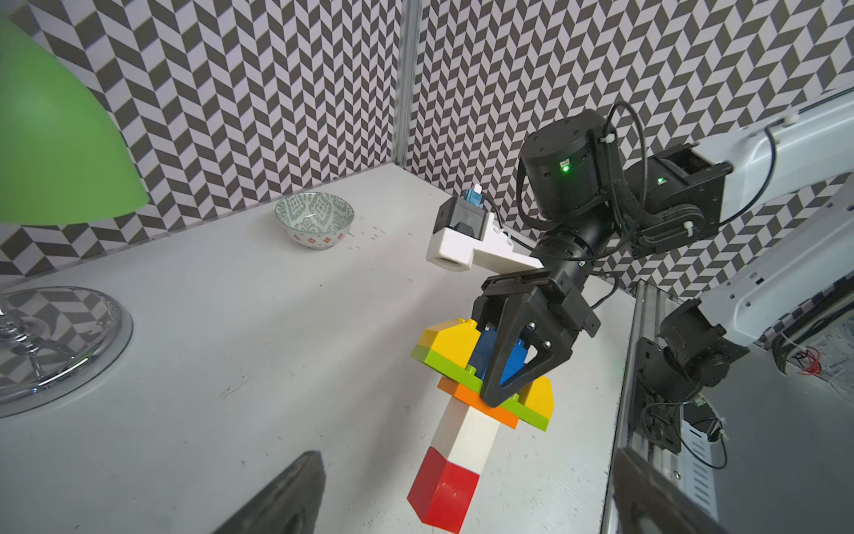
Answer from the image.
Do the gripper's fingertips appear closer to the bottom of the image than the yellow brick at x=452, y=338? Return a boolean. true
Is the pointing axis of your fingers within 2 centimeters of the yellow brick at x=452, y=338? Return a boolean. false
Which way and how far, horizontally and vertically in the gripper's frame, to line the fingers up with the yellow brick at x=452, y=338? right by 0.2 centimeters; down by 4.5 centimeters
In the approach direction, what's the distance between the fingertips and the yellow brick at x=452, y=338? ~11.6 centimeters
